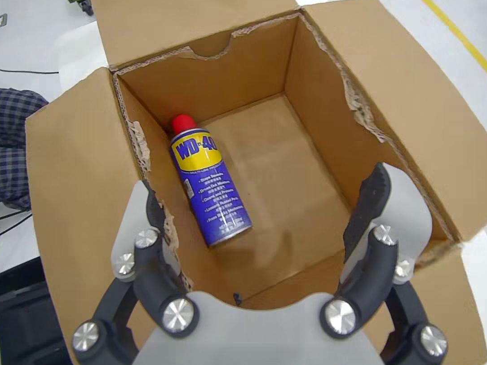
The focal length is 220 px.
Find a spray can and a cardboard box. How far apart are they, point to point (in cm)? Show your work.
Spray can: pixel (219, 210), depth ≈ 26.8 cm
Cardboard box: pixel (303, 97), depth ≈ 33.4 cm
Offset in the image plane ≈ 20.1 cm
Depth offset = 33.4 − 26.8 = 6.6 cm
Total distance = √(offset in the image plane² + depth offset²) = √(20.1² + 6.6²) = 21.2 cm
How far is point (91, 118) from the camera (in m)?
0.201
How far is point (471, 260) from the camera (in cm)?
32.7
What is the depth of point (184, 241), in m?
0.204
